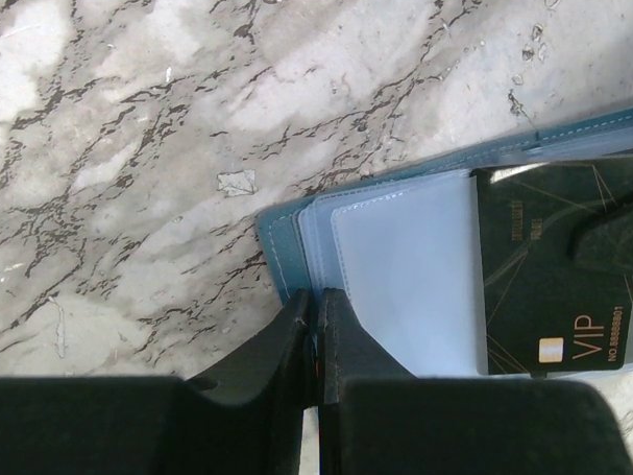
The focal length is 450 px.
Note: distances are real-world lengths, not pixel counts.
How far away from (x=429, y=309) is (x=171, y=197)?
0.092m

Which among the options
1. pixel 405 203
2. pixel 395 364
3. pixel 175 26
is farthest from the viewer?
pixel 405 203

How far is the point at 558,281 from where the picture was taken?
0.150 meters

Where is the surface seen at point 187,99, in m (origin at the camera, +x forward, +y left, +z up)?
(0.130, 0.037, 0.039)

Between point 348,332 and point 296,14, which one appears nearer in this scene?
point 348,332

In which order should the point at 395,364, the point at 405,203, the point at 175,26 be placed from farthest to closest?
the point at 405,203, the point at 175,26, the point at 395,364

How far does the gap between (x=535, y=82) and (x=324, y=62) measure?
0.076 m

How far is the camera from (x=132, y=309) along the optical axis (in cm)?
14.3

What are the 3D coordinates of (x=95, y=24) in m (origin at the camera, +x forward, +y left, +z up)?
(0.120, 0.058, 0.056)

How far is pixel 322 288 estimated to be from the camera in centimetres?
14.7

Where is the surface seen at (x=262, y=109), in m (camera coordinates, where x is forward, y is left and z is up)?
(0.136, 0.016, 0.038)

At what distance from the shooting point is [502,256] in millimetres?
151

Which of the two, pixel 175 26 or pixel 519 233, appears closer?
pixel 175 26

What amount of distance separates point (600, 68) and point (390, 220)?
9.8 centimetres

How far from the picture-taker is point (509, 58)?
14.9cm

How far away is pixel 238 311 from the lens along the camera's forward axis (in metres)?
0.151

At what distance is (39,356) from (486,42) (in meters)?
0.172

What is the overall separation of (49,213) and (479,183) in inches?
5.10

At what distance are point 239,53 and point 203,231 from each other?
5.3 centimetres

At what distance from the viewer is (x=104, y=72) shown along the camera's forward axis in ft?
0.407

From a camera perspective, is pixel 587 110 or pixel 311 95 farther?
pixel 587 110

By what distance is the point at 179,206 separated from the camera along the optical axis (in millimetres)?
138

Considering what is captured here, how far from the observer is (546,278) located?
151 millimetres
